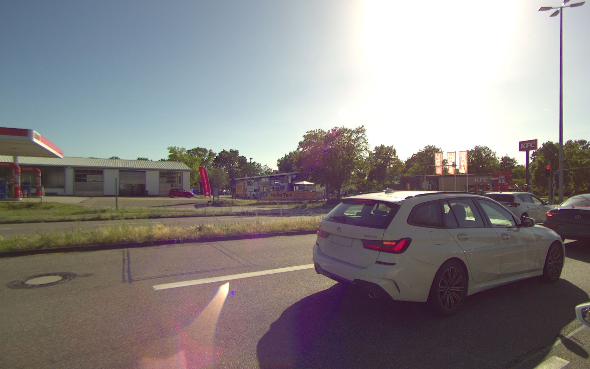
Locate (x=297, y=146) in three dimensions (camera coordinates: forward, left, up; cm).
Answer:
(3303, -6, 425)

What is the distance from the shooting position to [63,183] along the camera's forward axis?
45763mm

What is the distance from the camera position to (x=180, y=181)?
179ft

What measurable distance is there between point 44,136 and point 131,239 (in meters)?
31.6

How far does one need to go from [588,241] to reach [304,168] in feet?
77.8

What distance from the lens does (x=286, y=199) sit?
115 ft

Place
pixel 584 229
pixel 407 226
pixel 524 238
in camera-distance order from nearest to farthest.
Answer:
pixel 407 226 → pixel 524 238 → pixel 584 229

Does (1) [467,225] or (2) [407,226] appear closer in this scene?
(2) [407,226]

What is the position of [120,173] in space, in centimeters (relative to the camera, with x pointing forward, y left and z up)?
(4993, 2910, 207)

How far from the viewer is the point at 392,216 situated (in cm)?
350

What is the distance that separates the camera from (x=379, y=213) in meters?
3.64

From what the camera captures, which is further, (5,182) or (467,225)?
(5,182)

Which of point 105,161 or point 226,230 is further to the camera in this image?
point 105,161

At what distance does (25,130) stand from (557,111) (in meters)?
42.2

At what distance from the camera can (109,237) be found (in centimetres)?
741

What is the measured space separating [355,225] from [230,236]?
5.87 meters

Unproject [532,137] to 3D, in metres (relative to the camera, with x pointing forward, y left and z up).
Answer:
(77.90, -60.70, 12.14)

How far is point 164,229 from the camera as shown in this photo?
816 cm

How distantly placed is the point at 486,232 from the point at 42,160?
2310 inches

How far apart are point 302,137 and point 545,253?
29379 mm

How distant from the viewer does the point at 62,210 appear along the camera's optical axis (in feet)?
65.9

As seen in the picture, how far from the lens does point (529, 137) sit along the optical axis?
78578mm

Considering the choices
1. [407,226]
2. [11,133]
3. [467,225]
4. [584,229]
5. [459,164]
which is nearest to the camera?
[407,226]
